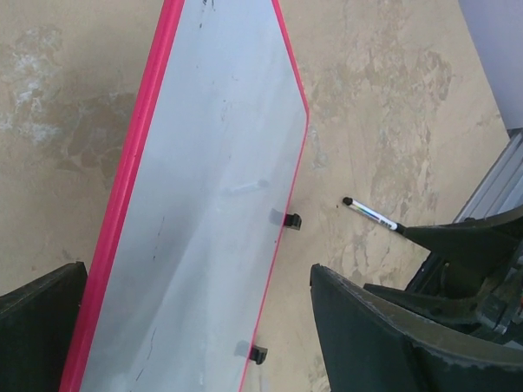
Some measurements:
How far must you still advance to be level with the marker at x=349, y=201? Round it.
0.24 meters

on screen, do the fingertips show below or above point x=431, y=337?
above

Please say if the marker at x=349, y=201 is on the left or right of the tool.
right

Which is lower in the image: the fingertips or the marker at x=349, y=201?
the fingertips

